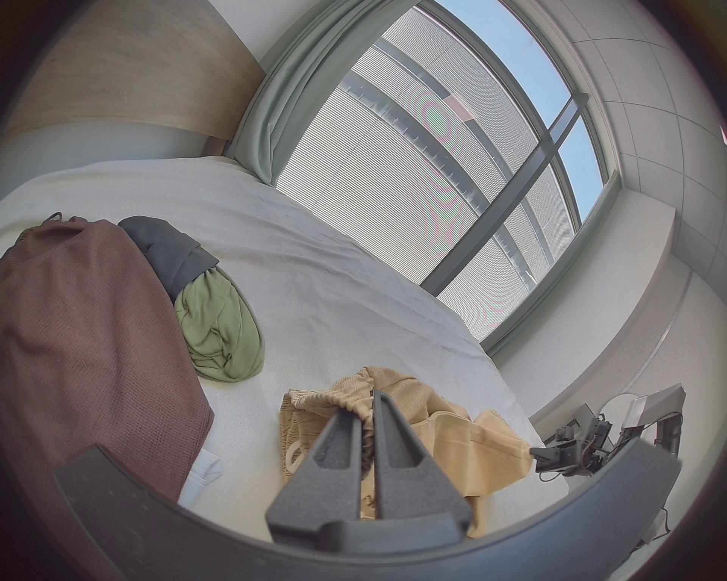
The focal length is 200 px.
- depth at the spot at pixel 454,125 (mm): 937
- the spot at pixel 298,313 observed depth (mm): 332
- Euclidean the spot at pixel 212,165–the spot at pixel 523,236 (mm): 2067
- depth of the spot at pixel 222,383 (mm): 168
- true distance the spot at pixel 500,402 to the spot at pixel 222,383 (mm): 917
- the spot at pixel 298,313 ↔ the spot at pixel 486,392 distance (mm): 737
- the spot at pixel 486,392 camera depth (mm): 619
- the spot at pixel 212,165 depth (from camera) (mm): 550
